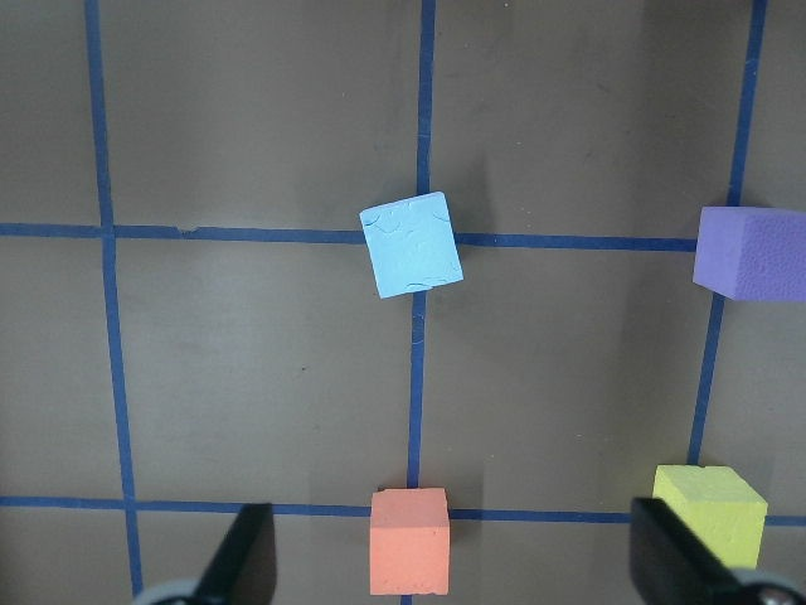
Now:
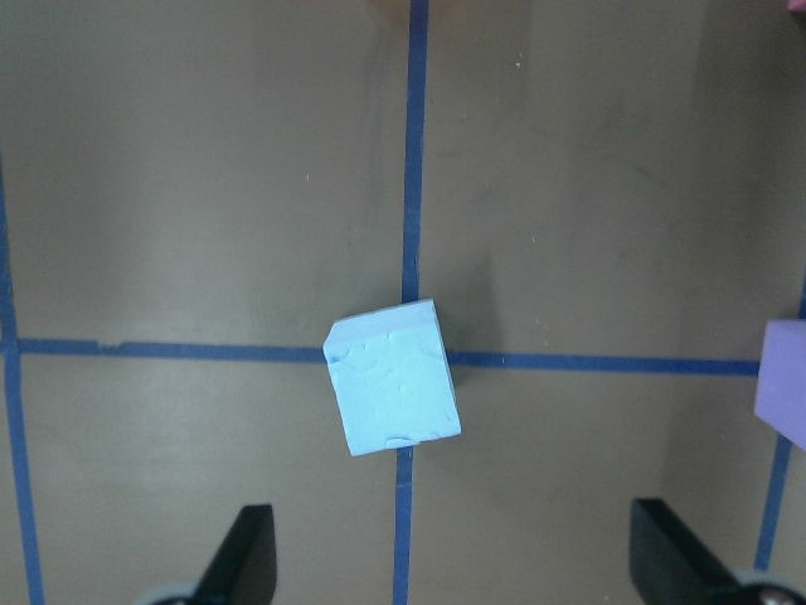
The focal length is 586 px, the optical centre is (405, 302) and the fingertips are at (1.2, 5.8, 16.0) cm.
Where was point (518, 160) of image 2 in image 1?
[506, 80]
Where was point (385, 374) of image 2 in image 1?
[406, 235]
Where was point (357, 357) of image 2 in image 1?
[385, 221]
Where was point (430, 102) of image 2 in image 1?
[438, 35]
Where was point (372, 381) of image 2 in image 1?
[396, 239]
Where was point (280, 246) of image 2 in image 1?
[321, 150]
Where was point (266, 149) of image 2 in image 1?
[311, 72]
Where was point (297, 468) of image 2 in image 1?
[334, 327]
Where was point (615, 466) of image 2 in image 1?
[584, 326]
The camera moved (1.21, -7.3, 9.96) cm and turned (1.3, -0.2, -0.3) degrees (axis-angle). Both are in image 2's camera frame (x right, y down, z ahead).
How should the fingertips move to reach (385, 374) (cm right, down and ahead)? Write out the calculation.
In image 1: (406, 235)
Lens distortion: small
Without the rotation = (406, 235) rotated by (-1.3, 0.2, 0.3) degrees = (408, 248)
Shift in y = 248 - 374 = -126 px
Pixels from centre = 248 - 302 = -54 px
Depth = (focal length * move down - pixels from centre * move ahead) / shift = (586 * (-7.3) - (-54) * 9.96) / (-126) = (-4277.8 - (-537.84)) / (-126) = -3739.96 / (-126) = 29.7 cm
Right of the camera = (x - centre x) * depth / focal length = (385 - 405) * 29.7 / 586 = -1.0 cm
Down from the camera = (y - centre y) * depth / focal length = (374 - 302) * 29.7 / 586 = 3.6 cm
From the fingertips = (right, down, depth) - fingertips = (-1.0, 3.6, 29.7) - (1.2, 5.8, 16.0) = (-2.2, -2.2, 13.7) cm
If I closed now, would that point be between the fingertips? no
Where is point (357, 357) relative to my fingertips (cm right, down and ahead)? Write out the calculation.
In image 1: (385, 221)
Lens distortion: small
Without the rotation = (385, 221) rotated by (-1.3, 0.2, 0.3) degrees = (387, 234)
Shift in y = 234 - 357 = -123 px
Pixels from centre = 234 - 302 = -68 px
Depth = (focal length * move down - pixels from centre * move ahead) / shift = (586 * (-7.3) - (-68) * 9.96) / (-123) = (-4277.8 - (-677.28)) / (-123) = -3600.52 / (-123) = 29.3 cm
Right of the camera = (x - centre x) * depth / focal length = (357 - 405) * 29.3 / 586 = -2.4 cm
Down from the camera = (y - centre y) * depth / focal length = (357 - 302) * 29.3 / 586 = 2.8 cm
From the fingertips = (right, down, depth) - fingertips = (-2.4, 2.8, 29.3) - (1.2, 5.8, 16.0) = (-3.6, -3.0, 13.3) cm
If I closed now, would that point be between the fingertips? no
